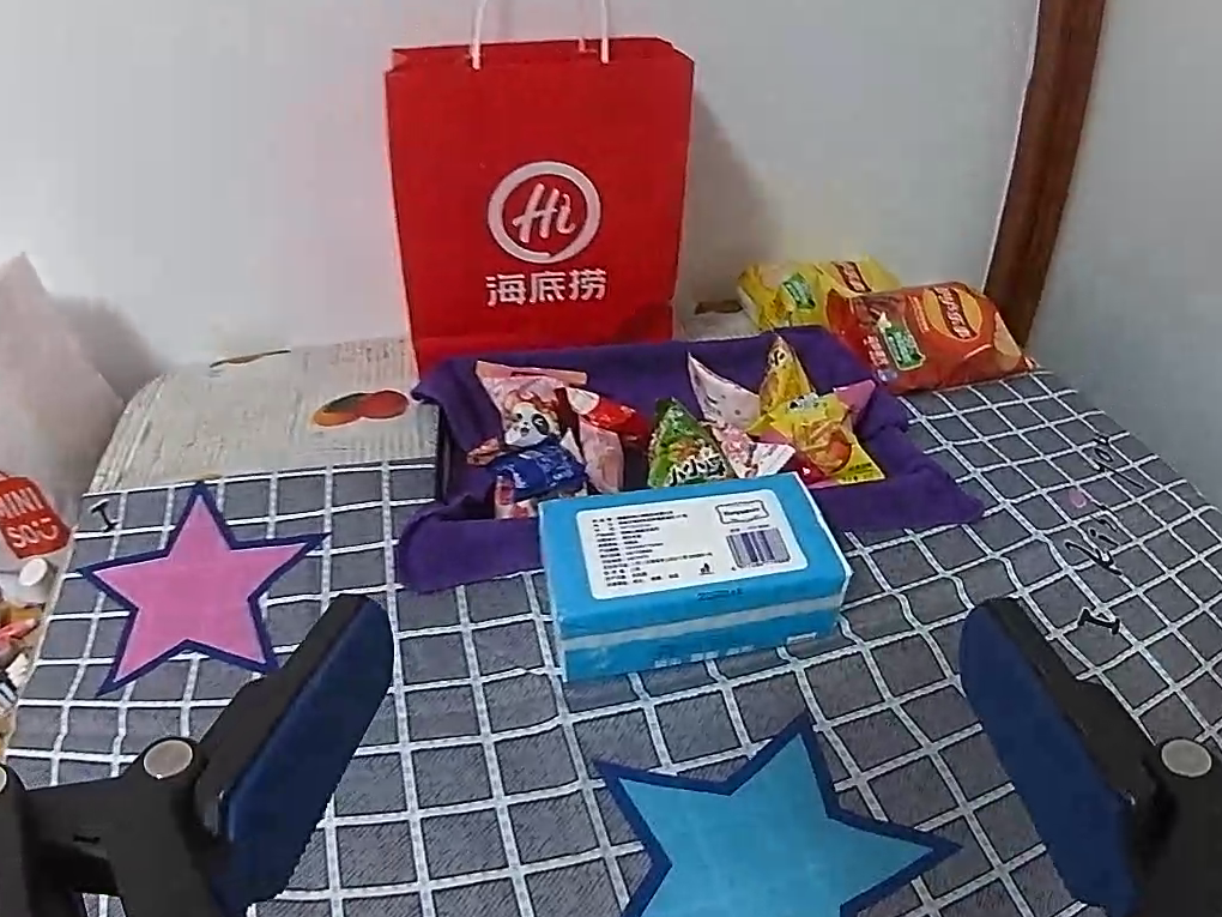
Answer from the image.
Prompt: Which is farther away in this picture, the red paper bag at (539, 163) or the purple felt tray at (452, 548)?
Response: red paper bag

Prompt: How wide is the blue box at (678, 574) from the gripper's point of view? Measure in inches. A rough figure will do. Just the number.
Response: 4

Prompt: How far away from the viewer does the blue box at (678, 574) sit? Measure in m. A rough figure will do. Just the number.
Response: 0.37

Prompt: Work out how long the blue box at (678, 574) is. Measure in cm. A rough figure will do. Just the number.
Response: 15

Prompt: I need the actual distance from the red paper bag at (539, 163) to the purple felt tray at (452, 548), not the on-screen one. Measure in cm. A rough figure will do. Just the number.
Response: 28

